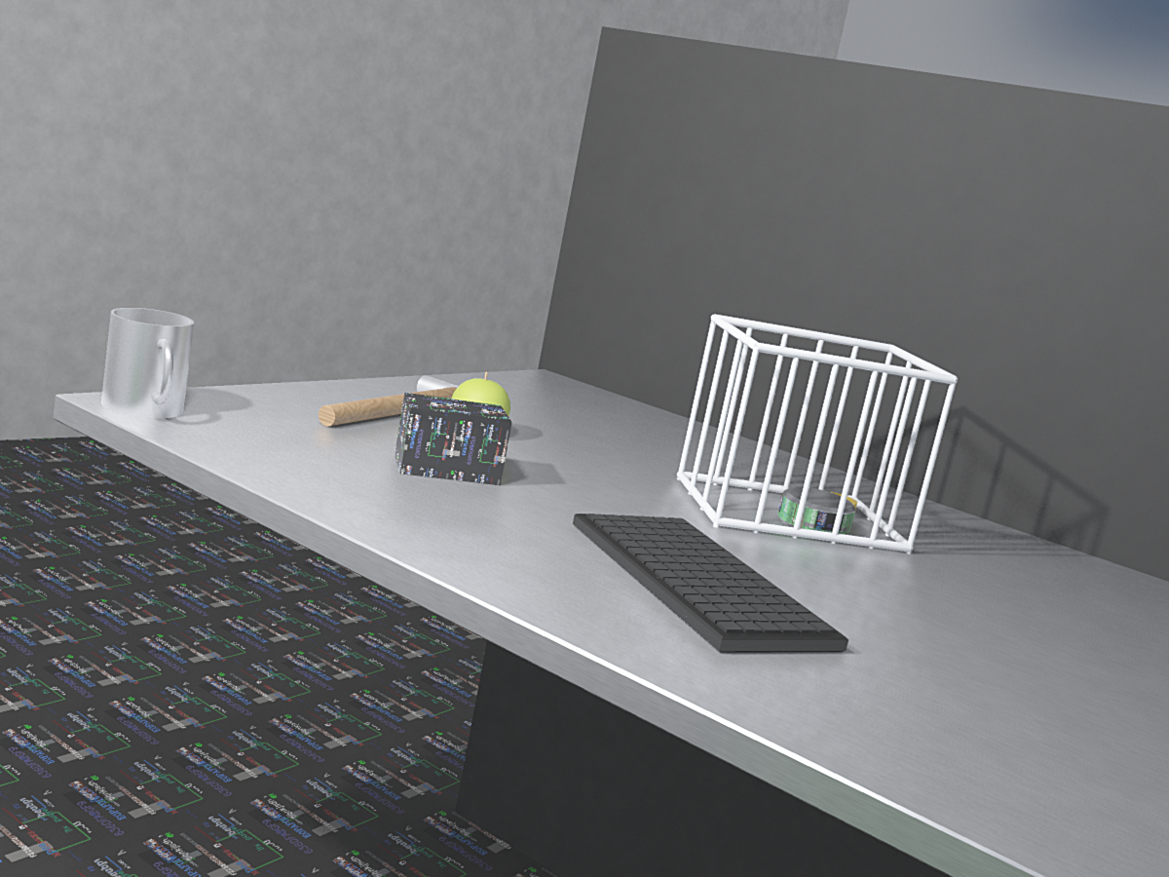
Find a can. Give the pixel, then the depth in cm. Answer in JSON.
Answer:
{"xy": [815, 510], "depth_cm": 144.4}

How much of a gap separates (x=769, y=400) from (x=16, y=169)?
2.83 meters

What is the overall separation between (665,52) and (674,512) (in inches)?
32.36

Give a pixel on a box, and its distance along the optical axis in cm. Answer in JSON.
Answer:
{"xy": [452, 438], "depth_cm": 137.6}

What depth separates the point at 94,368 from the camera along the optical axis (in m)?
3.96

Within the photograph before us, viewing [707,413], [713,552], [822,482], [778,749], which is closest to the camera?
[778,749]

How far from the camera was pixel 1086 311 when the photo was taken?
158.9cm

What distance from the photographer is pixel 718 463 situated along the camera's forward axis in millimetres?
1579

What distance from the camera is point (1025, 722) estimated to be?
1.04 meters

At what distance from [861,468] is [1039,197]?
408mm

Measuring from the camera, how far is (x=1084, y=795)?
0.93 metres

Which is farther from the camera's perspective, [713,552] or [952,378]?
[952,378]

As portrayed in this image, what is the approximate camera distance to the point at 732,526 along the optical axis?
1410 mm

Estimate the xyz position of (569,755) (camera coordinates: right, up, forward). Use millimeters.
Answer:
(-25, -528, 2137)

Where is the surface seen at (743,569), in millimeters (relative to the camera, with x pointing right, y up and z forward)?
(152, -125, 1226)

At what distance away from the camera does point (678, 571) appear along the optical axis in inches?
46.58

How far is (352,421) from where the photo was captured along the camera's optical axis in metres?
1.53

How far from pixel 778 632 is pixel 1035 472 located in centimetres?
70.3

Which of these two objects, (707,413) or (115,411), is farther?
(707,413)
